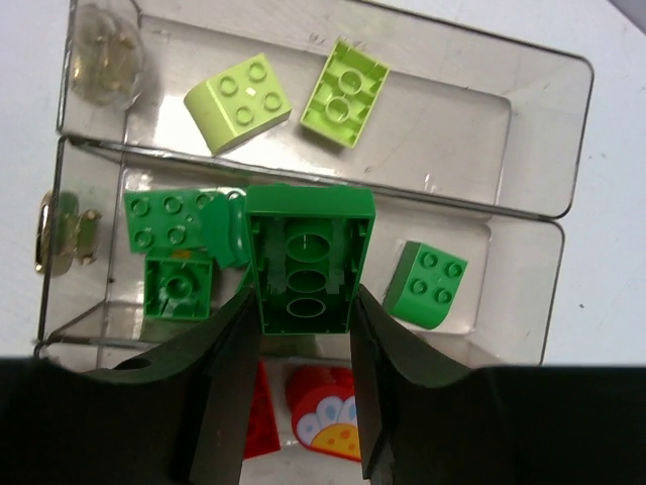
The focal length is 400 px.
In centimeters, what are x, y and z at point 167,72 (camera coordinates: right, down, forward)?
(-8.4, -9.4, 21.0)

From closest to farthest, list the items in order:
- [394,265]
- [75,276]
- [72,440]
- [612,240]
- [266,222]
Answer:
[72,440], [266,222], [75,276], [394,265], [612,240]

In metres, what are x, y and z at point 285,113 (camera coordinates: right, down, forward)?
(-0.020, -0.069, 0.204)

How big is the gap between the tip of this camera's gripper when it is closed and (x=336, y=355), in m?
0.052

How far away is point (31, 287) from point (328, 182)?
168 mm

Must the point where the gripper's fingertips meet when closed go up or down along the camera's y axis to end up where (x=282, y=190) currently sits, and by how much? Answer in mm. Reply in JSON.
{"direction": "up", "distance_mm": 31}

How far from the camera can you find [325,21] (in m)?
0.185

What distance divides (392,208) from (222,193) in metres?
0.102

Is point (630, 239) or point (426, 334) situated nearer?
point (426, 334)

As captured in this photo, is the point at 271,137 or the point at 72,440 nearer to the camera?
the point at 72,440

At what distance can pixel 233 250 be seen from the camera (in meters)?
0.191

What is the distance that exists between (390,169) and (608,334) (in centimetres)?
19.8

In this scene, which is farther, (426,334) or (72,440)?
(426,334)

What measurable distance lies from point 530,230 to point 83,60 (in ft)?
0.731

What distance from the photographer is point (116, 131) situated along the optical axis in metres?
0.198

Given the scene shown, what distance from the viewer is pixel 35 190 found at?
204 mm

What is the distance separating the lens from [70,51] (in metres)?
0.143

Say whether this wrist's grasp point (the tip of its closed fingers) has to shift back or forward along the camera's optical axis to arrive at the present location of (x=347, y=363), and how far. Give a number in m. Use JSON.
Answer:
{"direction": "forward", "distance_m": 0.032}

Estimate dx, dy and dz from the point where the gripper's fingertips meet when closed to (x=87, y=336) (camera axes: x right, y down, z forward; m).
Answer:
(-0.091, 0.020, 0.011)

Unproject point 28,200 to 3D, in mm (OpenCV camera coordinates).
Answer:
(-154, -25, 204)

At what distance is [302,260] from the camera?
110 mm

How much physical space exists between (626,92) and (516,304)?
0.171 metres

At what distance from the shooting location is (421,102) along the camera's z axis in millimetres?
236

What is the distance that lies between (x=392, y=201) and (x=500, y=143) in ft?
0.263

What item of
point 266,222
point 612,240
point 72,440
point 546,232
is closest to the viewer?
point 72,440

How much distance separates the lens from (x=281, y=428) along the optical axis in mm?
238

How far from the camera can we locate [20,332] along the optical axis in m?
0.209
